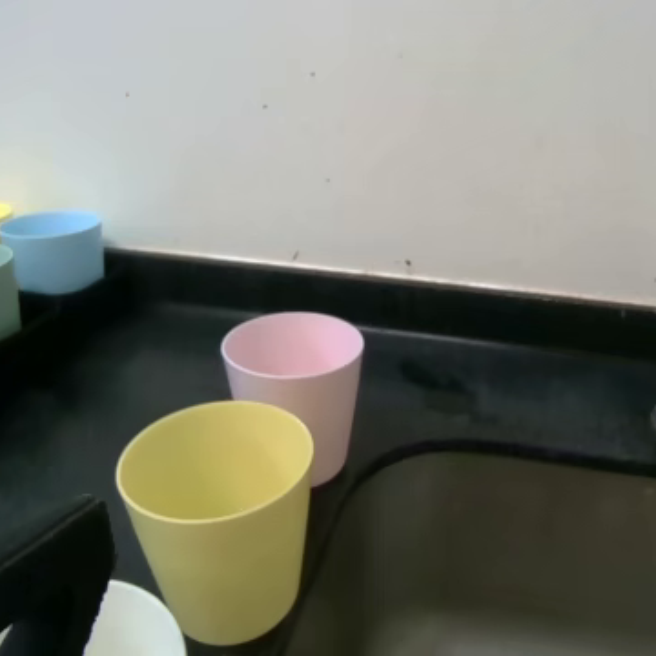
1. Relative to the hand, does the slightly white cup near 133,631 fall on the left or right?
Left.
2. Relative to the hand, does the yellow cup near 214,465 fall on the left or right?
Left.
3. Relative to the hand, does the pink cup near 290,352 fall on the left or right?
Left.
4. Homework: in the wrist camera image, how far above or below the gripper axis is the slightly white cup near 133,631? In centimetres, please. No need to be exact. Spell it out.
Sixteen centimetres down.
